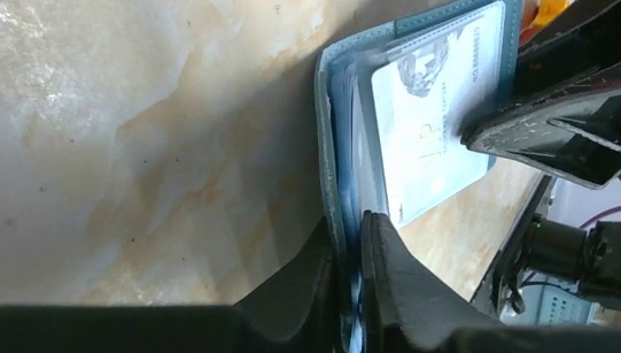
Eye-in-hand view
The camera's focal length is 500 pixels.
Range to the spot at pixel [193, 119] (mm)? 129 mm, roughly.
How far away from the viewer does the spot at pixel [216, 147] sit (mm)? I'd estimate 138 mm.
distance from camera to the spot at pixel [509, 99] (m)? The spot at pixel [509, 99] sits about 0.216 m away.
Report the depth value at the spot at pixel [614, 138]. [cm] The camera is 21.1 cm from the spot at pixel [614, 138].
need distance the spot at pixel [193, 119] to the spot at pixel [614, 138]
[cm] Around 18.6 cm.
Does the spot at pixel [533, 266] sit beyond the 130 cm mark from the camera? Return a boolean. false
